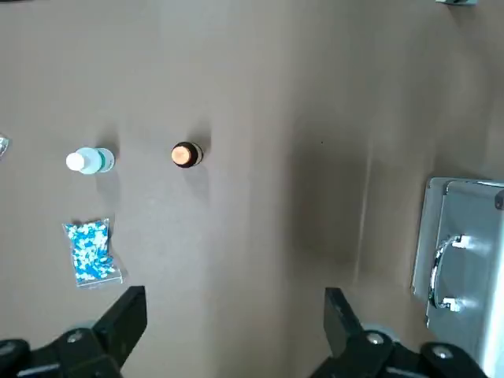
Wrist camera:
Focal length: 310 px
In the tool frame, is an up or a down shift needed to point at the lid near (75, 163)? up
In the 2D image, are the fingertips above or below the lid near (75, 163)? below
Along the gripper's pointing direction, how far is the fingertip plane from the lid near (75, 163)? approx. 338 millimetres
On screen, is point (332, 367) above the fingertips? no
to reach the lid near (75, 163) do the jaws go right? no
